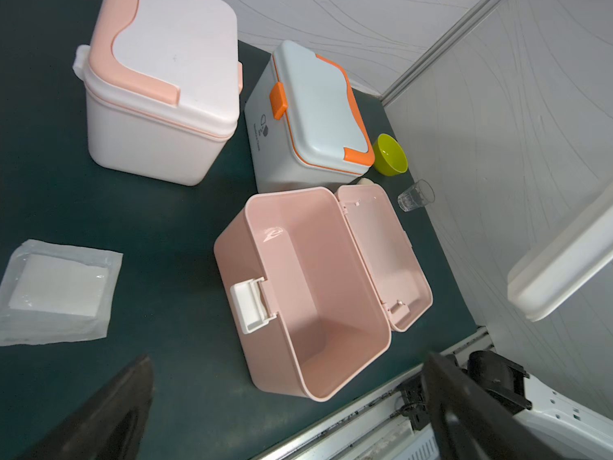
The white latch seen at (x=247, y=296) sideways from the fingers: how far?
[A] left by 0.040 m [B] right by 0.040 m
Answer: A
Moving forward 0.1 m along where it's aimed, does the hand stay short of the white latch seen at (x=247, y=296)?
[A] Yes [B] No
Answer: A
Tell me the sideways offset of the pink lid seen at (x=382, y=242) relative to the end effector.
[A] left by 0.164 m [B] right by 0.164 m
Answer: B
if the hand moves 0.52 m straight ahead, does it still fall short of the pink lid seen at (x=382, y=242)
[A] Yes [B] No
Answer: B
